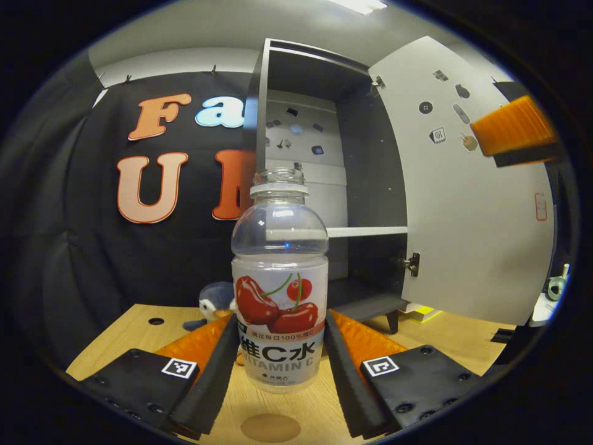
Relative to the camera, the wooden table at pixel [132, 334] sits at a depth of 32.1 centimetres.
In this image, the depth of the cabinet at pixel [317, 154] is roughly 65.5 centimetres.
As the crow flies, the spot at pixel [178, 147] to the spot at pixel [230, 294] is 65.0 centimetres.
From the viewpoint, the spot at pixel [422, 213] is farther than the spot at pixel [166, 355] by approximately 30.2 centimetres.
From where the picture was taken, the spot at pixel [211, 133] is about 66.1 centimetres away.
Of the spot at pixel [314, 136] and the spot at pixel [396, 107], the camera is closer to the spot at pixel [396, 107].
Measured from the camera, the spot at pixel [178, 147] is 61.2 centimetres away.
